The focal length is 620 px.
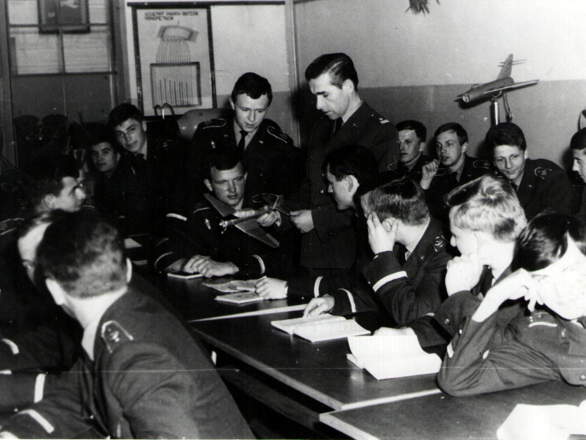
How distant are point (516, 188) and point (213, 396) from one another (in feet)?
6.73

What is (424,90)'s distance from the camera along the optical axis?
14.7 feet

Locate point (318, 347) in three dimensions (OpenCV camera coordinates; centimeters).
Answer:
(8, 40, 195)

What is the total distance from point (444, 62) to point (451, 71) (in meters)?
0.08

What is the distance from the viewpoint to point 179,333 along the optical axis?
4.36 feet

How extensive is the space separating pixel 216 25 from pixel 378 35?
125cm

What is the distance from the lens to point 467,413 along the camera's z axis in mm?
1446

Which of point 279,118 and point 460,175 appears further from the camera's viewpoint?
point 279,118

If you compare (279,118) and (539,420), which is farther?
(279,118)

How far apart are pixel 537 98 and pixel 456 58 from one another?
0.69 m

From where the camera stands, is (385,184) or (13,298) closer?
(13,298)

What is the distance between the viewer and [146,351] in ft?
4.04

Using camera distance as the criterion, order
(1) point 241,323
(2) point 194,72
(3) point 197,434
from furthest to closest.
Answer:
(2) point 194,72
(1) point 241,323
(3) point 197,434

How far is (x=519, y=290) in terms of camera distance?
1618 mm

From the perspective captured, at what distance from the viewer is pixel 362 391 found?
1.60m

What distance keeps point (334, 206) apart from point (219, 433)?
1.68 metres

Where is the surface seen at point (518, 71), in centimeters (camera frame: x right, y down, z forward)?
(136, -89, 371)

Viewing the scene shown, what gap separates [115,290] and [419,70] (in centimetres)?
355

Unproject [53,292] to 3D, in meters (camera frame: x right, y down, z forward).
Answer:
(-0.52, 0.16, 1.36)

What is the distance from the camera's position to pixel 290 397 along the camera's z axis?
2.33 m

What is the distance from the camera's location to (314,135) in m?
3.11

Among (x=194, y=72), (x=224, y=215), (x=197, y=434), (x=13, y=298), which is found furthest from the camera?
(x=194, y=72)

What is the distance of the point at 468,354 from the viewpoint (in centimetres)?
155
